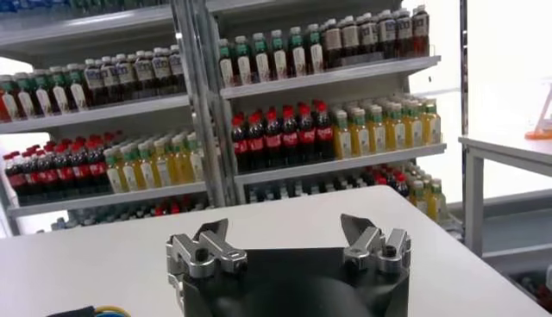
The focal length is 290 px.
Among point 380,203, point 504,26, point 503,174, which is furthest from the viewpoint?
point 503,174

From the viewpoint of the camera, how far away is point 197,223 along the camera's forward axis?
2.010 feet

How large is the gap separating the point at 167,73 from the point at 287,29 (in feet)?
2.02

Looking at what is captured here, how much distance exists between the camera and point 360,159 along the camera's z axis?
116.6cm

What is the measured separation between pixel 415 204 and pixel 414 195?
0.158 ft

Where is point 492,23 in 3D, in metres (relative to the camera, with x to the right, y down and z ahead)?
(1.065, -0.691, 1.420)

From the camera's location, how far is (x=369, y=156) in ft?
3.82

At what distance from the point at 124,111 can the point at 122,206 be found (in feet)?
1.83

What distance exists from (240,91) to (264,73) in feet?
0.41

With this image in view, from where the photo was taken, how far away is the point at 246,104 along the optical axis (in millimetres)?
1450

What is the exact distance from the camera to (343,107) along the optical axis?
1318 millimetres

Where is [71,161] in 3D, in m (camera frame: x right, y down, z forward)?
(-0.880, -0.001, 1.201)

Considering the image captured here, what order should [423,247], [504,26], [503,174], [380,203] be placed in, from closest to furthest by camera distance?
[423,247]
[380,203]
[504,26]
[503,174]

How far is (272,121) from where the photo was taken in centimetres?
117.8

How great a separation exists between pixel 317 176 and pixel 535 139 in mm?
813

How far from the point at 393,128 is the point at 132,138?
123.9cm

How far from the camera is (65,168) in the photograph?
120.3 centimetres

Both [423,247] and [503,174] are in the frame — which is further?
[503,174]

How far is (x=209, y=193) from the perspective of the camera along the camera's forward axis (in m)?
1.09

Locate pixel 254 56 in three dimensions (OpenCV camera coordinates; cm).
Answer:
(-10.3, -43.1, 116.7)

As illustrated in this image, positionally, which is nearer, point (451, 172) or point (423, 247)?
point (423, 247)

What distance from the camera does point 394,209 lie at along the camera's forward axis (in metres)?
0.54

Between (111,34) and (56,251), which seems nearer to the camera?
(56,251)
